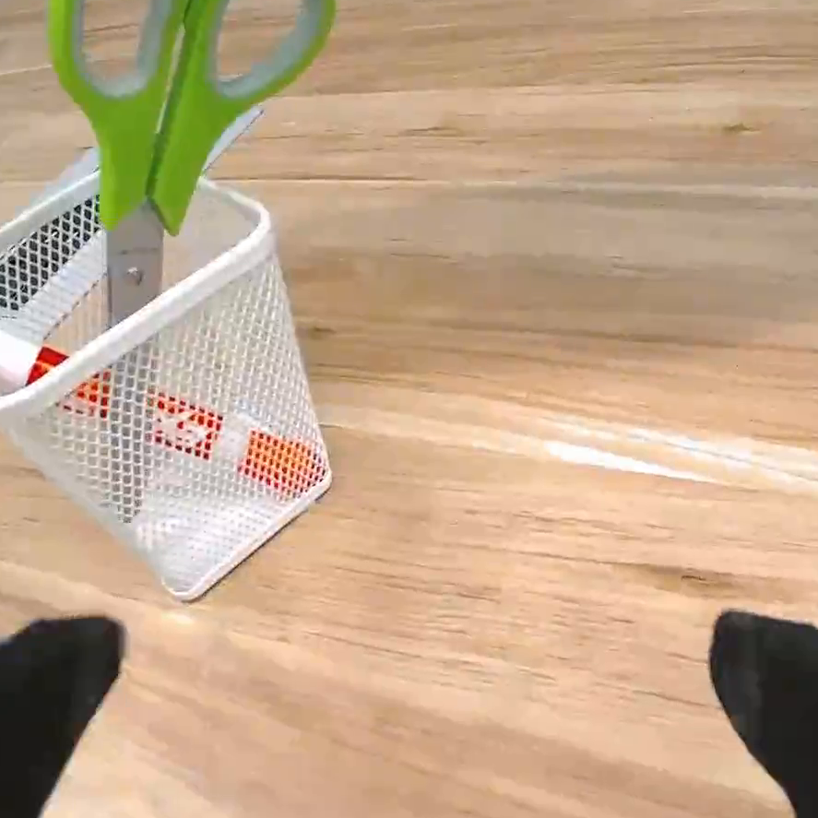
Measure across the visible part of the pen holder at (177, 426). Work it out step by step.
True size: about 13.7 cm
Edges: (31, 207), (288, 521)
Size in the image = sqrt((288 - 31)^2 + (521 - 207)^2) = 406 px
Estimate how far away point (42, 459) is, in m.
0.231
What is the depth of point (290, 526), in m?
0.314
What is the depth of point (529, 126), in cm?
47.8
